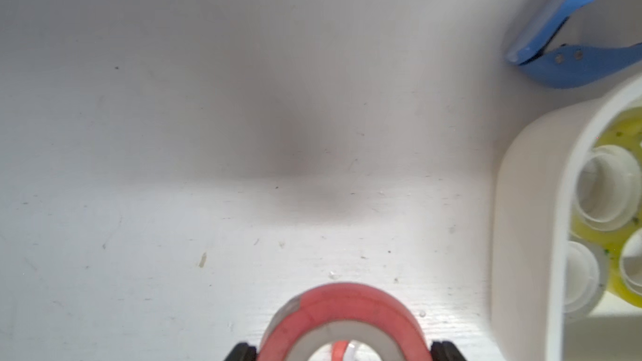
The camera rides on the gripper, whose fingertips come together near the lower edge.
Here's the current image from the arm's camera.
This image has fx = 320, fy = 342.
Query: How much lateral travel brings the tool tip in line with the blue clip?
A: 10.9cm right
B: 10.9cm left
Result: A
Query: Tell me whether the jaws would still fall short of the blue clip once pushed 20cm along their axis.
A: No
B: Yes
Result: A
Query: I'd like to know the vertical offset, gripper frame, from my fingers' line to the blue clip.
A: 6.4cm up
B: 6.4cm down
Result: A
